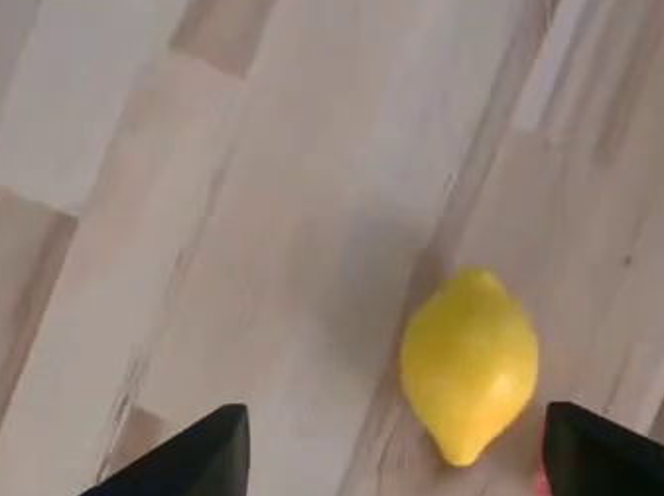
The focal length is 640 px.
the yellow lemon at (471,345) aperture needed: 1.8 inches
